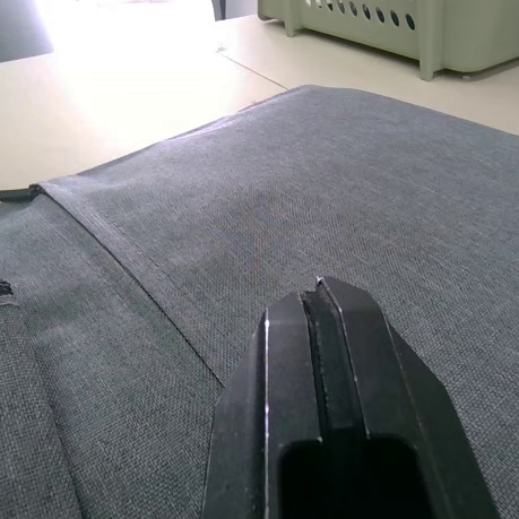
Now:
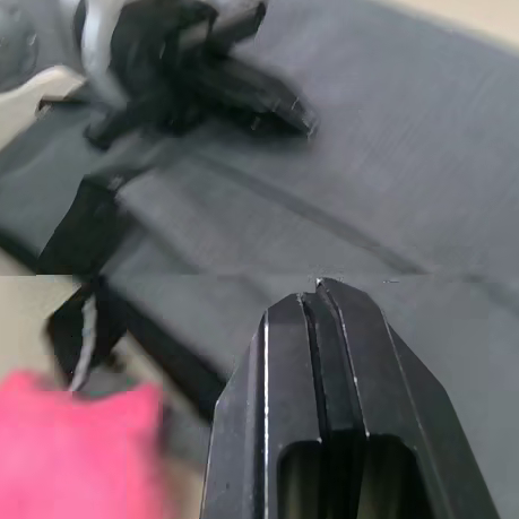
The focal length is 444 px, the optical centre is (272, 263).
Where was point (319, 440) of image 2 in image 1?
on the gripper
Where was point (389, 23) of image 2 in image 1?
[463, 126]
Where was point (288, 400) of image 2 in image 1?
on the gripper
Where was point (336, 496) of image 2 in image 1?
on the gripper
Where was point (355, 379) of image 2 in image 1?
on the gripper
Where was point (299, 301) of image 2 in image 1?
on the gripper
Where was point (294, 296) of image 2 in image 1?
on the gripper
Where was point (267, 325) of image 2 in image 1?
on the gripper
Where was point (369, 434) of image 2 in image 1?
on the gripper
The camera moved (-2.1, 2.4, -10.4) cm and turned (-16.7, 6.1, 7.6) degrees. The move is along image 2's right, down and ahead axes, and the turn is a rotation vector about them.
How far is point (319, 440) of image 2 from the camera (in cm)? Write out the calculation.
Same point in image 1: it moves with the camera, so can't triangulate
Depth by eye ≈ 5.6 cm
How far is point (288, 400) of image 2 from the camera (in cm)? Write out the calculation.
Same point in image 1: it moves with the camera, so can't triangulate
Depth by eye ≈ 6.0 cm
